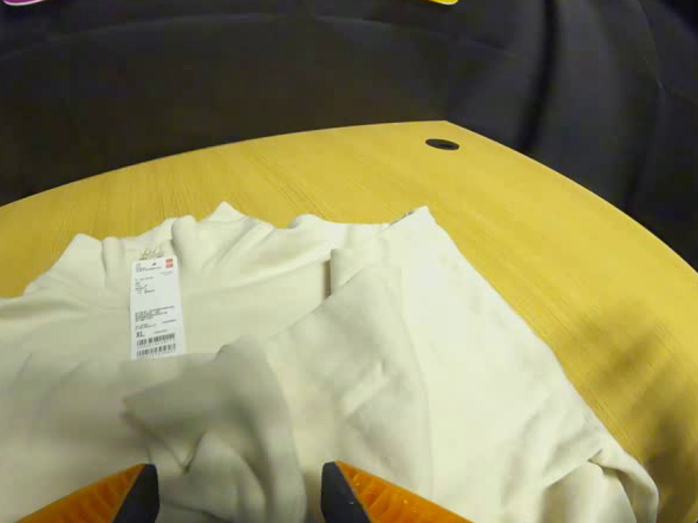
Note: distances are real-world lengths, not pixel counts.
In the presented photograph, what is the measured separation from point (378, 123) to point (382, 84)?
0.083m

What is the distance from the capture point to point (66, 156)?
0.400 meters

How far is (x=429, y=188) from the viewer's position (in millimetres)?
417

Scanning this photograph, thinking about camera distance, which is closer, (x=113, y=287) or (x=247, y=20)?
(x=113, y=287)

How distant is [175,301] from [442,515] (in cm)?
21.3

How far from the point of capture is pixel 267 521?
112 millimetres

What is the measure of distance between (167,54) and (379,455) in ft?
1.591

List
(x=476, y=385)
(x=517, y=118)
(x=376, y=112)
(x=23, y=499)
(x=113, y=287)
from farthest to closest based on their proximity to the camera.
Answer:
1. (x=517, y=118)
2. (x=376, y=112)
3. (x=113, y=287)
4. (x=476, y=385)
5. (x=23, y=499)

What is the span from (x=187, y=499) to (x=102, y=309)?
168 millimetres

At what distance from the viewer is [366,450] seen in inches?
5.79

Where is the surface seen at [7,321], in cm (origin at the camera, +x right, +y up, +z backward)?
(-25.6, -4.6, -19.7)

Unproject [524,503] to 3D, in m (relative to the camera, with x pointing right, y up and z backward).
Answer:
(0.095, -0.118, -0.129)

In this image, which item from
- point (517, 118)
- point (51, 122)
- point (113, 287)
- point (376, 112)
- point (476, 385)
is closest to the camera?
point (476, 385)

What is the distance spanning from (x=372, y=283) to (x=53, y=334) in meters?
0.218

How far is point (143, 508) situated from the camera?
85 millimetres

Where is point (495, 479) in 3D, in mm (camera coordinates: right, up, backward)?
(78, -109, -142)

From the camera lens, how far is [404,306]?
232 millimetres

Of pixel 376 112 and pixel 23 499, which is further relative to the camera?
pixel 376 112

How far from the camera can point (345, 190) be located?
0.406m

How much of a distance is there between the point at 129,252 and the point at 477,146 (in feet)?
1.747

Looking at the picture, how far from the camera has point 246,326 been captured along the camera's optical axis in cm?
21.7

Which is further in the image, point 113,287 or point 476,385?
point 113,287

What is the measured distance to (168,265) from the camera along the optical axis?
26.0cm
